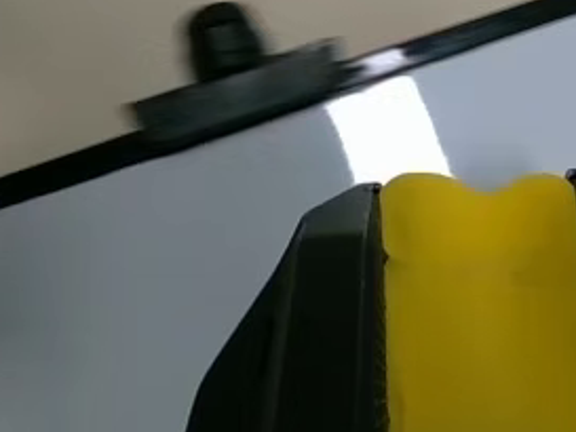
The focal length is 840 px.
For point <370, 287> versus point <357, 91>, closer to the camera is point <370, 287>.
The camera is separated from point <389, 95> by 12.3 centimetres.
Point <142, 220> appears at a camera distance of 11.9 centimetres.
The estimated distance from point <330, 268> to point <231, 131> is 4.7 centimetres.
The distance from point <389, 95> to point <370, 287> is 5.2 centimetres.
